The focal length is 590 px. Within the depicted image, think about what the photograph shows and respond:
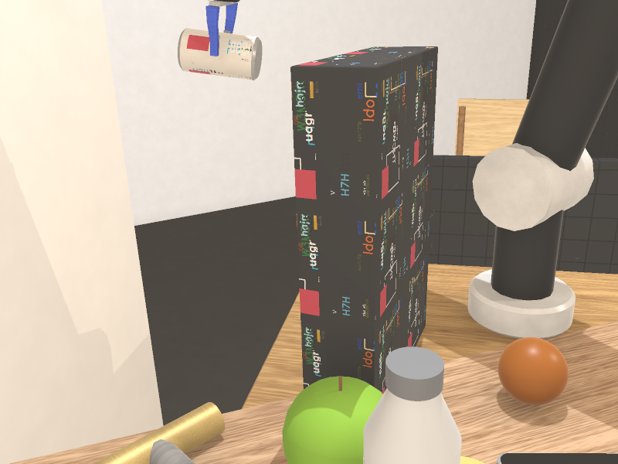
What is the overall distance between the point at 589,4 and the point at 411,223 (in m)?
0.231

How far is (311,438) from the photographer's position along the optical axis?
38.6 cm

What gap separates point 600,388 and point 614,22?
0.314 metres

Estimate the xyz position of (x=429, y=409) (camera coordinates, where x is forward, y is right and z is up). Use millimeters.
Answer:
(299, 62, -90)

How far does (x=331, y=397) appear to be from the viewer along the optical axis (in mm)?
400

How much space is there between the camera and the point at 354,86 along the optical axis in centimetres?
38.1

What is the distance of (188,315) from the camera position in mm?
2540

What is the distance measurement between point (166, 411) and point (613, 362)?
163.7 cm

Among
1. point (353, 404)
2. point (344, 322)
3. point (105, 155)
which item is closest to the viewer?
point (353, 404)

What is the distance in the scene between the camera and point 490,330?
24.42 inches

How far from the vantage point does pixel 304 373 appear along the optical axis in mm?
479

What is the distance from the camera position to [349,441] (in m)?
0.380

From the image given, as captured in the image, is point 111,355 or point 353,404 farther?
point 111,355

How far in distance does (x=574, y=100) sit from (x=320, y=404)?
345mm

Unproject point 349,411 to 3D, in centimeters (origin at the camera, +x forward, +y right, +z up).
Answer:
(39.0, 2.7, -11.9)

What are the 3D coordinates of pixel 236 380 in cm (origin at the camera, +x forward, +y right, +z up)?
(207.9, -25.6, -52.7)

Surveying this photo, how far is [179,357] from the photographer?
222.9cm

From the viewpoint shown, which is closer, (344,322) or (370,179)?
(370,179)

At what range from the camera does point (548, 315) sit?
0.590m

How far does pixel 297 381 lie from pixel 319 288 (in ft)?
0.471

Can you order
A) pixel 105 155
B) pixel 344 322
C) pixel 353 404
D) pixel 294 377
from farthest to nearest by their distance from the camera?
pixel 105 155 > pixel 294 377 > pixel 344 322 > pixel 353 404

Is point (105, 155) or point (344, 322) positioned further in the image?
point (105, 155)

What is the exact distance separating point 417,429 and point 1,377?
0.498m
